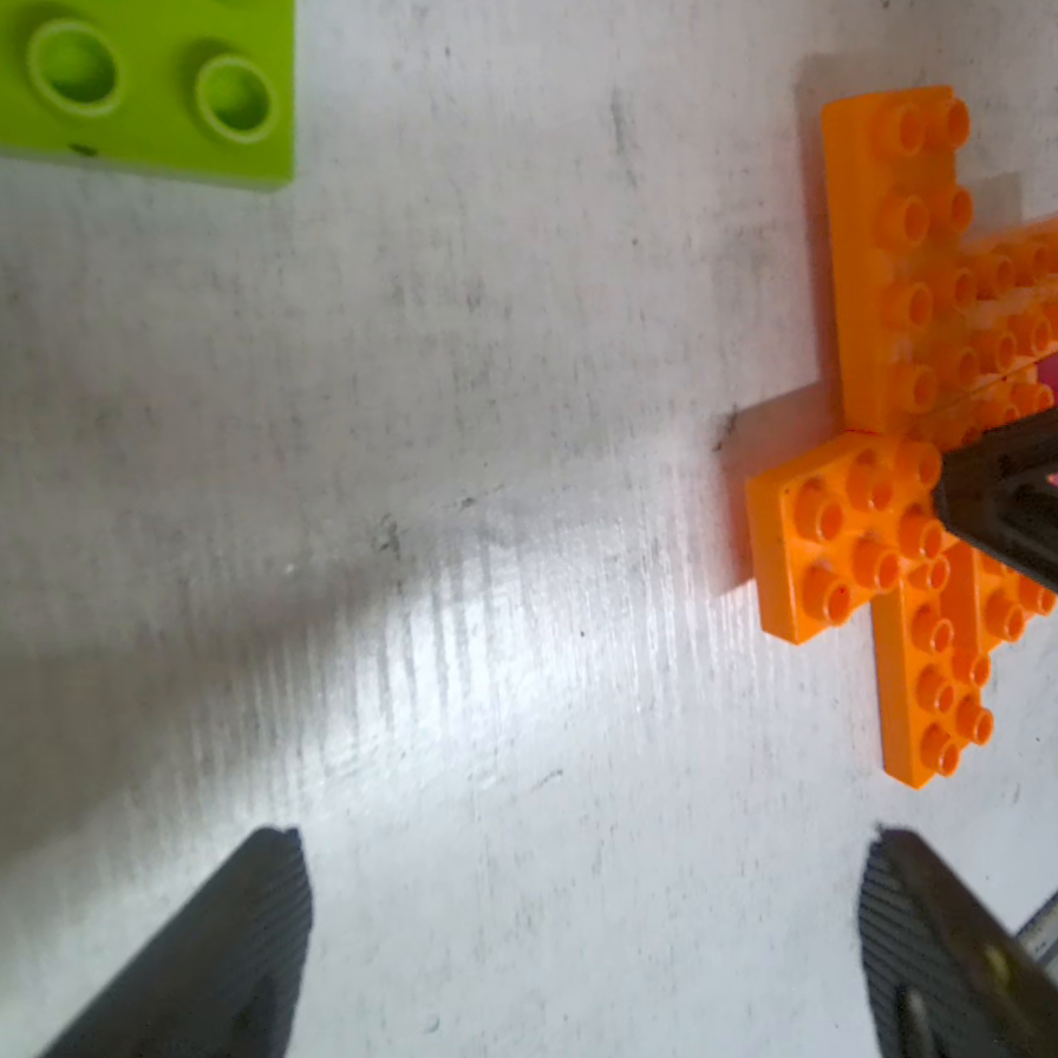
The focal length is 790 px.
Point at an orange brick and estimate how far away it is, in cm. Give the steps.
Position in the image: (838, 510)
Endpoints: (809, 452), (877, 596)
Size in pixels = √((877 − 809)² + (596 − 452)²) = 159 px
True size ≈ 3.3 cm
Distance = focal length × true size / size in pixels = 790 × 3.3 / 159 = 16.4 cm
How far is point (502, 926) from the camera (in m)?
0.14
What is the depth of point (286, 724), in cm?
11.7
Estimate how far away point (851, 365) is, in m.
0.17
